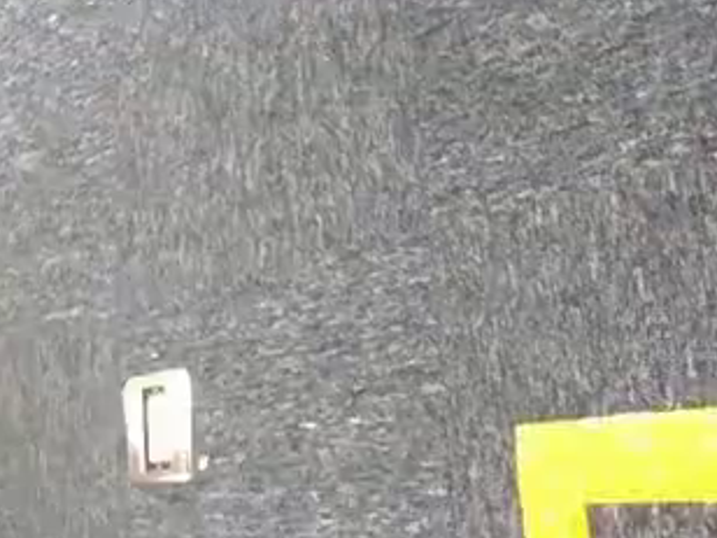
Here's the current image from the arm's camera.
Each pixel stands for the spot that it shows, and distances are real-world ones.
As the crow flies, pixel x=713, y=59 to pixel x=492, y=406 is 12.7 centimetres.
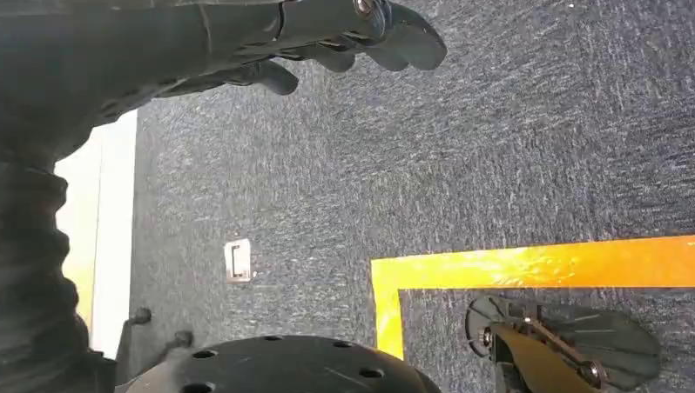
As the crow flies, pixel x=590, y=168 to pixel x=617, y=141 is 1.9 centimetres.
